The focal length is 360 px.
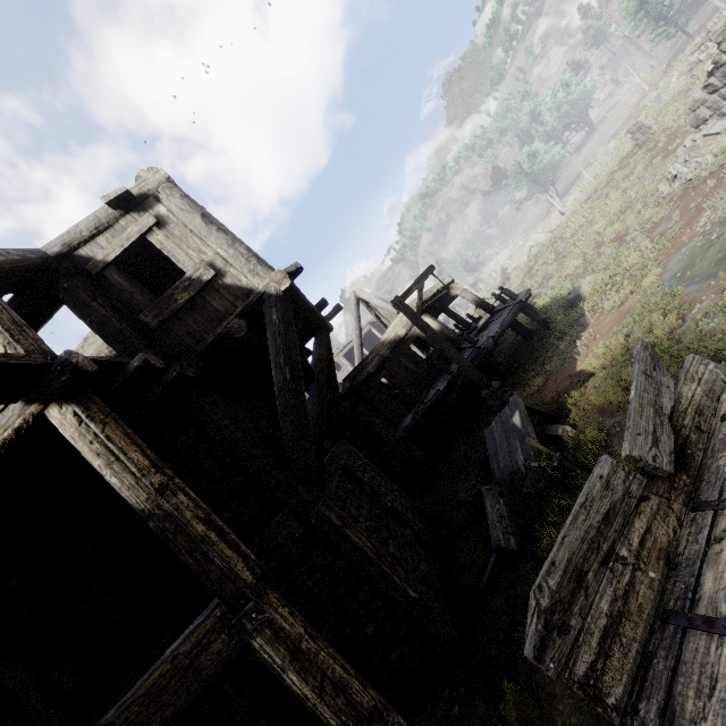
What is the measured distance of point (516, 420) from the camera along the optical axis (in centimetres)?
749

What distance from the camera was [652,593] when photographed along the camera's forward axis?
233cm

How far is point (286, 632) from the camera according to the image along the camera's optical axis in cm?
311

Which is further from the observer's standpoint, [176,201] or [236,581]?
[176,201]

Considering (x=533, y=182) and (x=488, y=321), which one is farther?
(x=533, y=182)

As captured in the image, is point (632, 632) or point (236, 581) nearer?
point (632, 632)

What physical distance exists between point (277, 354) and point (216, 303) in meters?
1.33

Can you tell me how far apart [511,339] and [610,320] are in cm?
948

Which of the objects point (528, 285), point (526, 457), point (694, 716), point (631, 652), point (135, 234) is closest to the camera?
point (694, 716)

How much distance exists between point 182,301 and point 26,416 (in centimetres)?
283

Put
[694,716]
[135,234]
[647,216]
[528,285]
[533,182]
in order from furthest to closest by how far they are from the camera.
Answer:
[533,182]
[528,285]
[647,216]
[135,234]
[694,716]

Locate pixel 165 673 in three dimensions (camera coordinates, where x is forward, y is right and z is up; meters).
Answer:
(3.09, -1.69, -2.64)

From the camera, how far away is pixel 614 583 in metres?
2.38

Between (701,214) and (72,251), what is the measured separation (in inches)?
539

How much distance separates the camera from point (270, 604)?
10.5 ft

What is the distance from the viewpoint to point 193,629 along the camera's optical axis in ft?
10.2

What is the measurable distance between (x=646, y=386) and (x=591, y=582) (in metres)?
1.80

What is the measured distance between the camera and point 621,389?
619 cm

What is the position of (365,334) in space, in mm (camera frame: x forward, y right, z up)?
(38656, 302, 3080)

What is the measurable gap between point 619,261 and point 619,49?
79902 mm

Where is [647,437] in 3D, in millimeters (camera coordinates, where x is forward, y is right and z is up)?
(2855, 2235, -584)

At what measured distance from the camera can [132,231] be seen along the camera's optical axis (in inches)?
229

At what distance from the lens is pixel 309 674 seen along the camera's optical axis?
3023 millimetres
